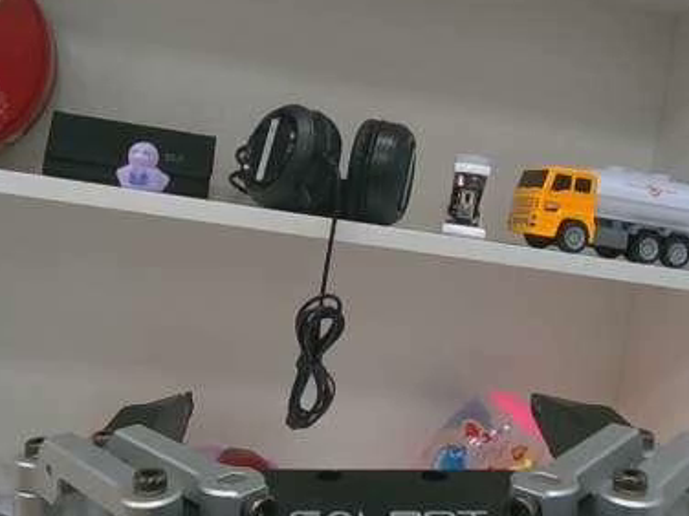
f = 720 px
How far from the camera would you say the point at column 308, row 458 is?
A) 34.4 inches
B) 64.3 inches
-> A) 34.4 inches
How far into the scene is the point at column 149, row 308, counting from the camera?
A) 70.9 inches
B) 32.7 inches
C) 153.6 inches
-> B) 32.7 inches
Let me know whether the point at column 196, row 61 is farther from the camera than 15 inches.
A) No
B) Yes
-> B) Yes
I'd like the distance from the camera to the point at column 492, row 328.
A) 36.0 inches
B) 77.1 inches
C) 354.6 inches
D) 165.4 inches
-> A) 36.0 inches
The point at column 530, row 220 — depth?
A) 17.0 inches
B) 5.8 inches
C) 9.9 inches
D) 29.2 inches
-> D) 29.2 inches
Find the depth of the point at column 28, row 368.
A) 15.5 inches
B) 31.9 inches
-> B) 31.9 inches
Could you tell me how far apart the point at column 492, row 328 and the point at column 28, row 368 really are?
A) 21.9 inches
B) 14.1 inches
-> A) 21.9 inches
